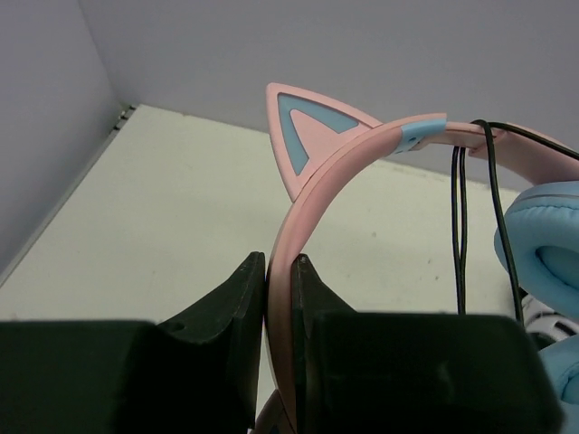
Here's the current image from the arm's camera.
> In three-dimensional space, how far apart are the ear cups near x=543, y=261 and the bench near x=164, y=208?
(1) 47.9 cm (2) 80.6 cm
1
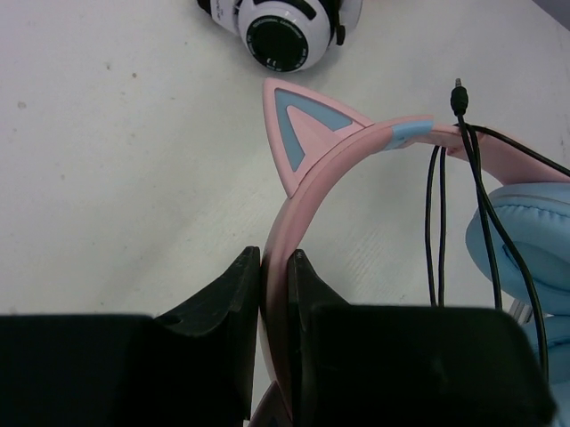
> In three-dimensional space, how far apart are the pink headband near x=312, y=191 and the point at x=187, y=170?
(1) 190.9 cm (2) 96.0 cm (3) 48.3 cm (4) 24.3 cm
4
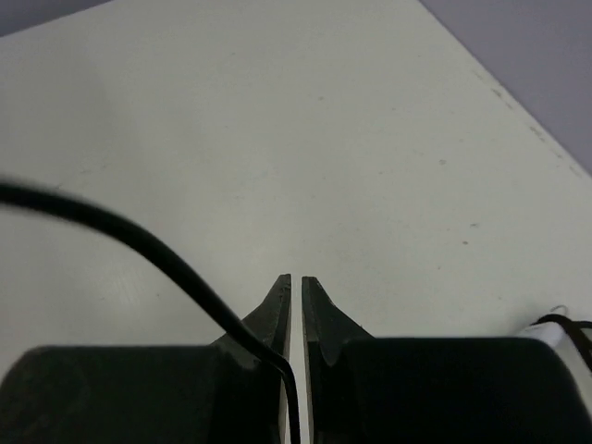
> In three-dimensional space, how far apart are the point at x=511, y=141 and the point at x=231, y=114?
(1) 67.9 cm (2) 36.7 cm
2
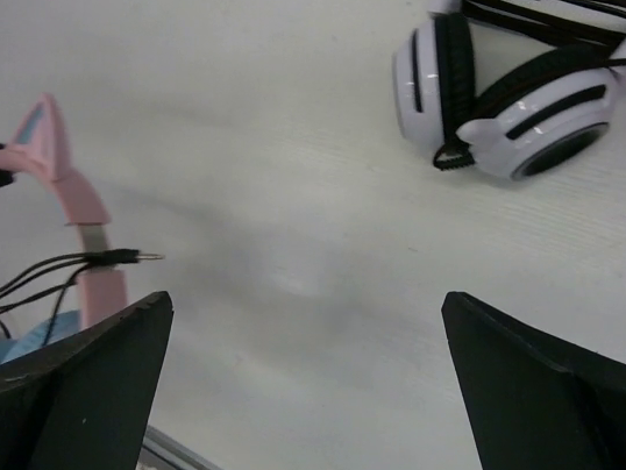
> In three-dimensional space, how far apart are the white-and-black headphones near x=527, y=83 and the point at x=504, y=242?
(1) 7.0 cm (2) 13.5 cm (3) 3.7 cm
2
